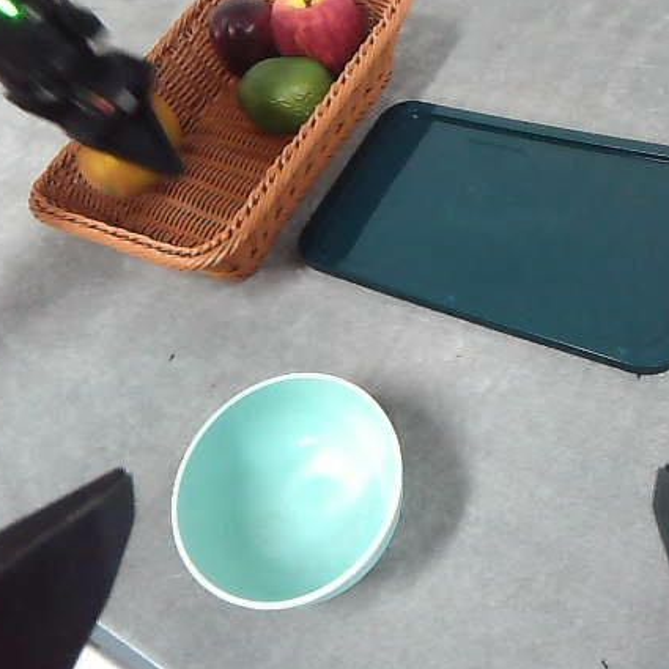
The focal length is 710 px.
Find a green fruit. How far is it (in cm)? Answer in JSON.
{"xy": [284, 93], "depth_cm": 51.4}
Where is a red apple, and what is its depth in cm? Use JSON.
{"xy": [315, 19], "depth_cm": 52.1}
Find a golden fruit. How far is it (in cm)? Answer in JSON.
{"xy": [115, 175], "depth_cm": 52.0}
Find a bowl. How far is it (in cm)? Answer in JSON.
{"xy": [288, 488], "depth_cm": 40.5}
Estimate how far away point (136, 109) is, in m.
0.448
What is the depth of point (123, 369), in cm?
48.7
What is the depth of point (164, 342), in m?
0.492
